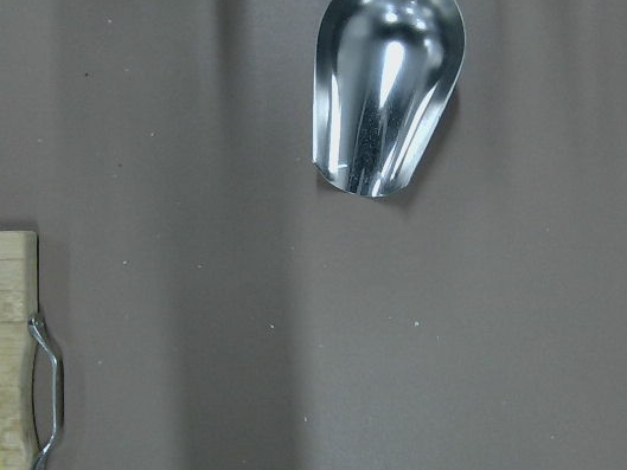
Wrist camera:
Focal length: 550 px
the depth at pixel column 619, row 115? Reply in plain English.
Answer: 366 millimetres.
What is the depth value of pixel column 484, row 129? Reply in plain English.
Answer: Estimated at 375 millimetres.
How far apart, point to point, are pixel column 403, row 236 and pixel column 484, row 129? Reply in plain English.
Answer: My estimate is 93 millimetres.
